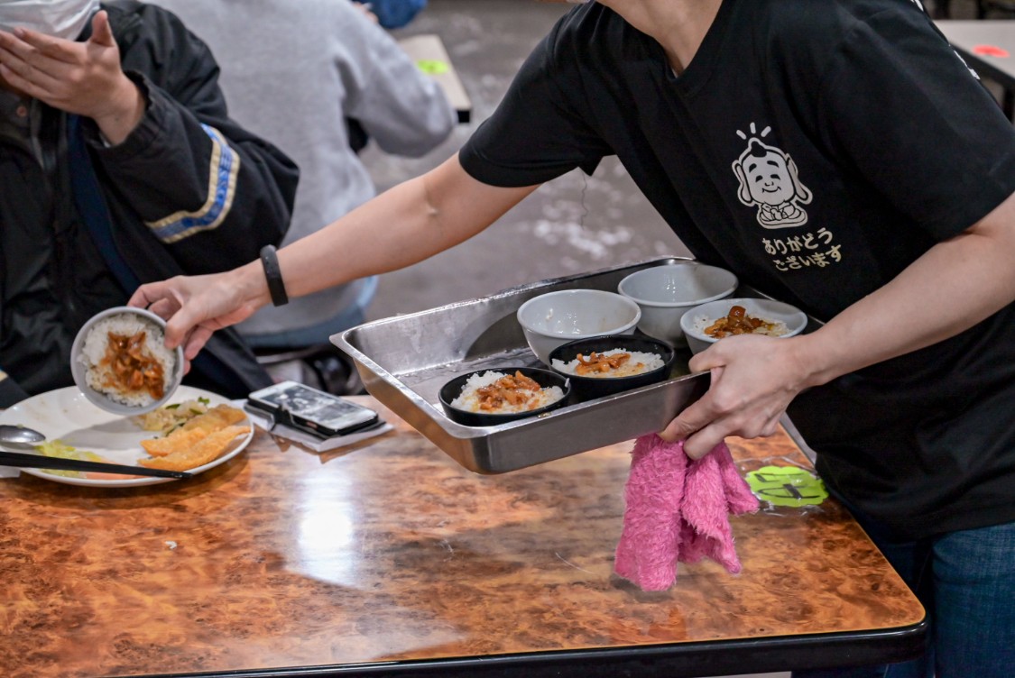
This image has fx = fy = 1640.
Compute the norm of the vector from the black bowl of rice at column 502, row 395 to the pink towel at column 677, row 513. Answer in meters. Use a full sentence. -> Taking depth into account, the black bowl of rice at column 502, row 395 and the pink towel at column 677, row 513 are 0.18 m apart.
how big is the black bowl of rice at column 502, row 395 lengthwise
Answer in meters. Use a full sentence. -> Along its longest axis, the black bowl of rice at column 502, row 395 measures 0.11 m.
Which is farther away in this picture, the black bowl of rice at column 502, row 395 or the smartphone? Use a full sentence. -> Comparing the black bowl of rice at column 502, row 395 with the smartphone, the object at greater depth is the smartphone.
How long is it, the white ceramic bowl at column 575, row 317? Answer in meters. Use a full sentence. -> Measured along its longest side, the white ceramic bowl at column 575, row 317 is about 0.11 m.
Report the point-to-point distance between the white ceramic bowl at column 575, row 317 and the smartphone at column 313, row 409. Answer in meters. Use a full sentence. -> The segment joining the white ceramic bowl at column 575, row 317 and the smartphone at column 313, row 409 has a length of 0.33 m.
How far back from the lens is the pink towel? Answer in meters. Use a full sentence. -> The range from the camera to the pink towel is 1.41 m.
